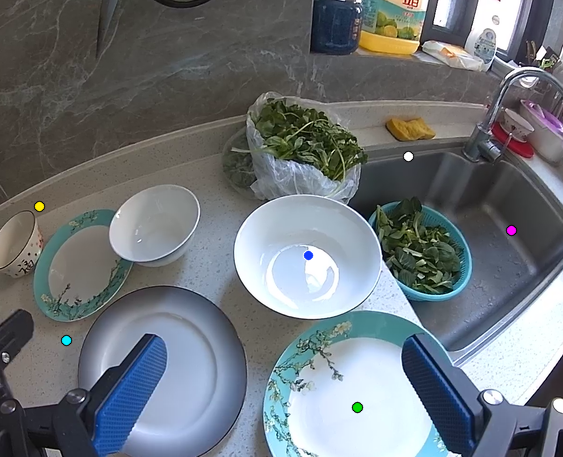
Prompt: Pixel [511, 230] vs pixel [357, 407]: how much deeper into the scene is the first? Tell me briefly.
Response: Roughly 43.3 centimeters.

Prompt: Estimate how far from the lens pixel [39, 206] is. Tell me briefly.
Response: Around 39.2 centimeters.

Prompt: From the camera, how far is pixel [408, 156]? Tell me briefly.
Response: Depth: 58.7 centimeters.

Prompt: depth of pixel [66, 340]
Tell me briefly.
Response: 27.1 centimeters from the camera.

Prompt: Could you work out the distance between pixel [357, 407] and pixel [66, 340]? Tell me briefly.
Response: Roughly 36.0 centimeters.

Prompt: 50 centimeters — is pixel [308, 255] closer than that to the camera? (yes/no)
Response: Yes

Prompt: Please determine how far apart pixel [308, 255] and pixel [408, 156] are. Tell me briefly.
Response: It comes to 39.5 centimeters.

